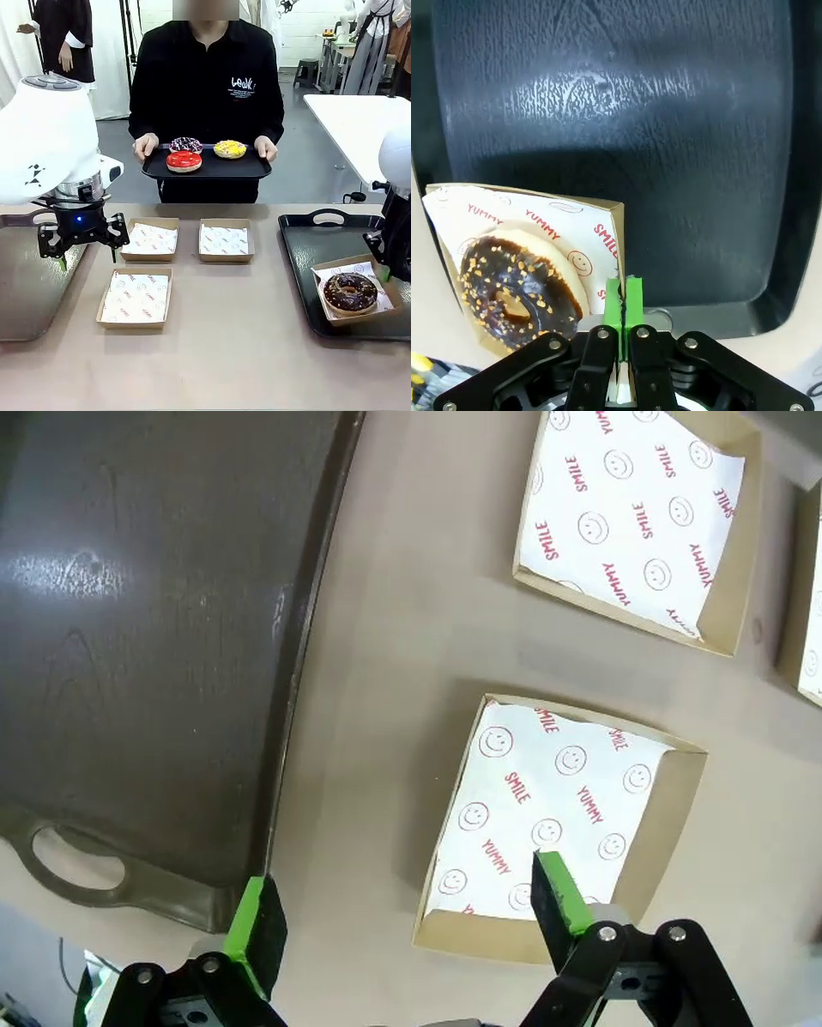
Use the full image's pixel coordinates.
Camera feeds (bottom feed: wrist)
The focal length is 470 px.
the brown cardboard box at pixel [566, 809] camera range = 251 mm.
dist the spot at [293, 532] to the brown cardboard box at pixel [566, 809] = 210 mm.
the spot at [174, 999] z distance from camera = 83 mm.
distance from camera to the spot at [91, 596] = 220 mm.
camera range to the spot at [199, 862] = 255 mm.
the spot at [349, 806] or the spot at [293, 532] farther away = The spot at [349, 806].
